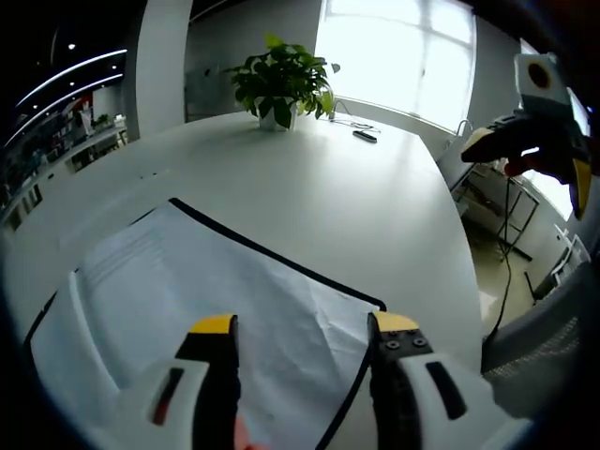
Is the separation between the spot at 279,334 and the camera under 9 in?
yes
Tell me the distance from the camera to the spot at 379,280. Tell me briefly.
7.1 in or so.
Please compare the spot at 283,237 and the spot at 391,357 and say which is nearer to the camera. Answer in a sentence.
The spot at 391,357 is nearer.
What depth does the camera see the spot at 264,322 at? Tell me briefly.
Somewhere near 5.1 in.
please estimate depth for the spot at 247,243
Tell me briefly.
About 8.0 in.
